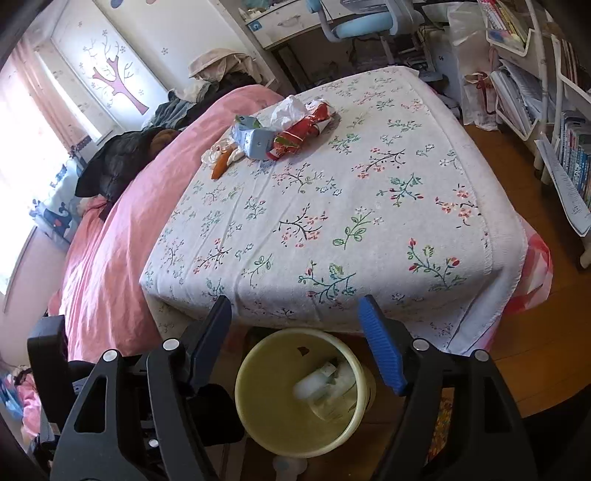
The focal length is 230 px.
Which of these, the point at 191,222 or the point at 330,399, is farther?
the point at 330,399

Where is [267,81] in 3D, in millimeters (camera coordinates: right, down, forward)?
(-146, -857, 1006)

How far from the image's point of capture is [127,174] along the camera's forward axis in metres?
0.804

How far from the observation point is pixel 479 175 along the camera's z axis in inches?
5.55

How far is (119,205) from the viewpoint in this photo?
648mm

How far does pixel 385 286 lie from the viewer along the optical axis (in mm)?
149

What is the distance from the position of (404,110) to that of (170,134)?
1025 mm

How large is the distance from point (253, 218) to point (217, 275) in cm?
7.8

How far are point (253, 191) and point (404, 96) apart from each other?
0.906 ft

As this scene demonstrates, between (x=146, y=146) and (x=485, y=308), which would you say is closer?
(x=485, y=308)

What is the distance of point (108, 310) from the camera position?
29.9cm

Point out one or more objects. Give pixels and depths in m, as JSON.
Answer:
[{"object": "bin", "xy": [251, 370], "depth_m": 0.349}, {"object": "blue carton", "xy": [253, 138], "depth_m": 0.287}, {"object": "pink quilt", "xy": [122, 229], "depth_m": 0.417}, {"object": "red wrapper", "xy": [306, 129], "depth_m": 0.275}, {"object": "floral bedcover", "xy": [332, 207], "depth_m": 0.210}]

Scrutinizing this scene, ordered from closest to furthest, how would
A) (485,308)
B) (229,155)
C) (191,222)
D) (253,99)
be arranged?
(485,308), (191,222), (229,155), (253,99)

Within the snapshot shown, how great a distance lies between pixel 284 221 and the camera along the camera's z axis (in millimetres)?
232

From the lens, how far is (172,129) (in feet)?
2.946

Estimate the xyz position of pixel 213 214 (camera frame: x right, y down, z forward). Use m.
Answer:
(-0.119, -0.038, 0.319)

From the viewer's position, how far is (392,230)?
16.2 cm

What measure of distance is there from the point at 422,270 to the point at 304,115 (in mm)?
247
